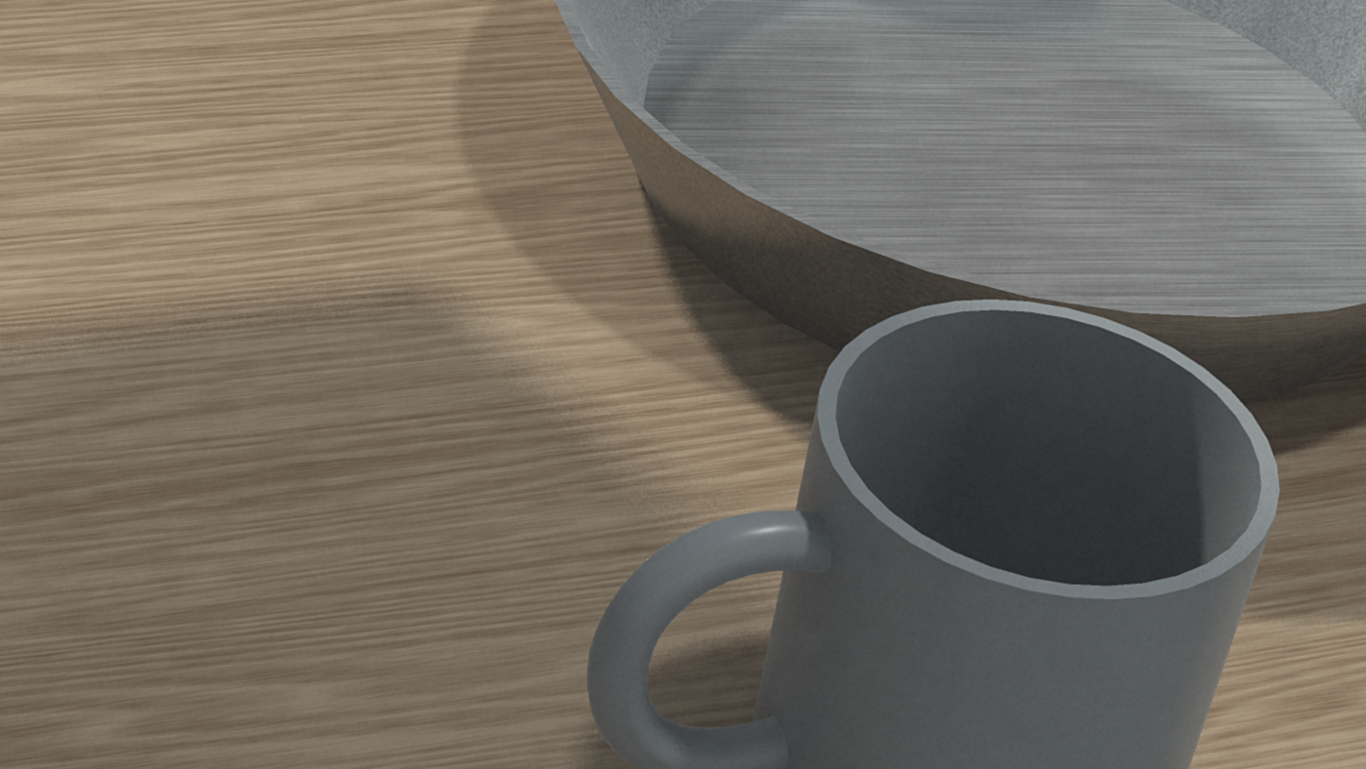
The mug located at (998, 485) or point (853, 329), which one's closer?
mug located at (998, 485)
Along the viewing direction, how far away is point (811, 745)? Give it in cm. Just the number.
47.6
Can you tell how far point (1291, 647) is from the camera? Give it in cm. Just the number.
55.7
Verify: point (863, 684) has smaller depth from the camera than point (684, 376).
yes
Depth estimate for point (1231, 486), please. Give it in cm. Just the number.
47.7
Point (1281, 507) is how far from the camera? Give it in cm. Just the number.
59.2
